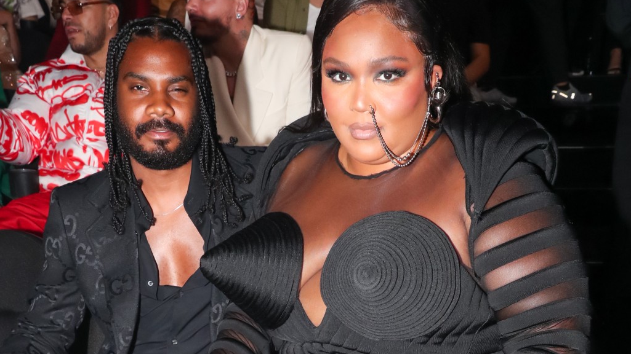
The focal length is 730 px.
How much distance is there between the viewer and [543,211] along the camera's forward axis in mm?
1389

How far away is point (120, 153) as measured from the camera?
226 centimetres

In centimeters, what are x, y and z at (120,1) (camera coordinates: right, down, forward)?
(-93, -84, 351)

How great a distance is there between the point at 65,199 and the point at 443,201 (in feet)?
3.90

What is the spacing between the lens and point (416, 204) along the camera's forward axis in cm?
153

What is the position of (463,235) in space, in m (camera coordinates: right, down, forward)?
(0.30, 0.12, 1.49)

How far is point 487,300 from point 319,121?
0.67 meters

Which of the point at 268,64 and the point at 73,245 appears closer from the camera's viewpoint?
the point at 73,245

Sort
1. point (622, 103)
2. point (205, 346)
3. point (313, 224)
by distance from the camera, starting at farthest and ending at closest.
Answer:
point (622, 103) → point (205, 346) → point (313, 224)

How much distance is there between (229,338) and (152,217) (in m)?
0.61

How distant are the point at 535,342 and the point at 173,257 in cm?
114

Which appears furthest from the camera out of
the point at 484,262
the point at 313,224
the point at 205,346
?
the point at 205,346

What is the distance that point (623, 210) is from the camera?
2980 mm

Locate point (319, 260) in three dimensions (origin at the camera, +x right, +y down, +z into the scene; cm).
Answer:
(1, 18, 163)

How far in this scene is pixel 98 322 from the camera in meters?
2.16

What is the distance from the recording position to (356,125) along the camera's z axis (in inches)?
62.2

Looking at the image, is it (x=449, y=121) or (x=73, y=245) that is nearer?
(x=449, y=121)

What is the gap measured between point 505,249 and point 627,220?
184 centimetres

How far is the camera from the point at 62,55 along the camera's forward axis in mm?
3375

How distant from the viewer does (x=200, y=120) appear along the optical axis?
224 cm

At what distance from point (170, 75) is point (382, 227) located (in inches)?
36.2

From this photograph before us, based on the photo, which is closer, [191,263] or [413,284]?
[413,284]

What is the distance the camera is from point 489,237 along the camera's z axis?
1415mm
